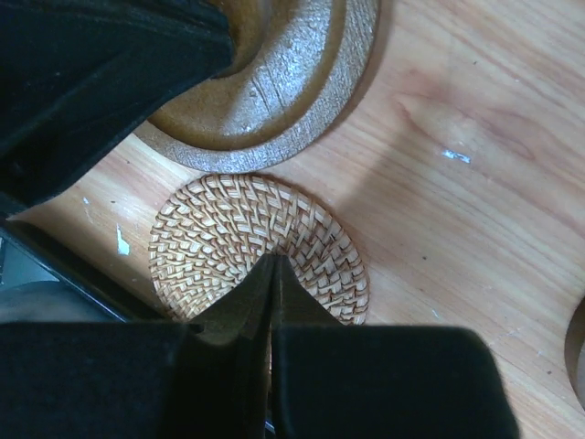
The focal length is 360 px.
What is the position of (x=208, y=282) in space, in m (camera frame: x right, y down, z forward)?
(-0.037, 0.030, 0.163)

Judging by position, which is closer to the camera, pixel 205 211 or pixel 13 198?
pixel 13 198

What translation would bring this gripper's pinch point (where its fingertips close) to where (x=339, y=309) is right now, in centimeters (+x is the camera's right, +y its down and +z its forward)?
(2.8, 2.0, 0.2)

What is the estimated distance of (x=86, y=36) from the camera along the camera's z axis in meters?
0.08

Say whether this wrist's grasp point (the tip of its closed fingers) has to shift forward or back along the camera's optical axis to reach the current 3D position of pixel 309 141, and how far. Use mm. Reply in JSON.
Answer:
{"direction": "back", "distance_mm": 21}

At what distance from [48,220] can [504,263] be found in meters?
0.22

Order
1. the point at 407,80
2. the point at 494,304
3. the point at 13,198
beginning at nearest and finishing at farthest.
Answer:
the point at 13,198
the point at 407,80
the point at 494,304

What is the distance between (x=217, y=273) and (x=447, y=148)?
0.11 m

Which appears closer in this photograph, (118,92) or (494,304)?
(118,92)

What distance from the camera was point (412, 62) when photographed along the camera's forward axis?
0.11 metres

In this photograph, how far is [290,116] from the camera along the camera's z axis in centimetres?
12.5

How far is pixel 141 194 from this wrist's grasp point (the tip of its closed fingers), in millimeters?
72

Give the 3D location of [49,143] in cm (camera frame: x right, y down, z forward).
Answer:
(-6.8, -2.1, 9.9)

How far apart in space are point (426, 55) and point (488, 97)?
0.02m

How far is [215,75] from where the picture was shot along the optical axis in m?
0.12

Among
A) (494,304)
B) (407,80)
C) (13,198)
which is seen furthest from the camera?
(494,304)

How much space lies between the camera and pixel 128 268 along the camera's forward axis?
0.617 ft

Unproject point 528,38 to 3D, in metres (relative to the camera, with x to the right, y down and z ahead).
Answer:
(0.069, -0.051, 0.101)

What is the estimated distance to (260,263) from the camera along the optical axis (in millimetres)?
129

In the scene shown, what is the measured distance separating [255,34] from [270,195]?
5.8 cm

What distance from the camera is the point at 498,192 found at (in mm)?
120

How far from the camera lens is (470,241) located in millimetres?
130

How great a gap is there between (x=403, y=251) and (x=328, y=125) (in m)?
0.06

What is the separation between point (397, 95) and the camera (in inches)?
4.60

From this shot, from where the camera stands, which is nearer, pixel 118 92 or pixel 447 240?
pixel 118 92

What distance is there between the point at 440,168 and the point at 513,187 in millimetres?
24

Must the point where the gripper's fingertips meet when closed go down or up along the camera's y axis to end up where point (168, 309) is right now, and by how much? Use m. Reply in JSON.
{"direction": "down", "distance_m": 0.027}
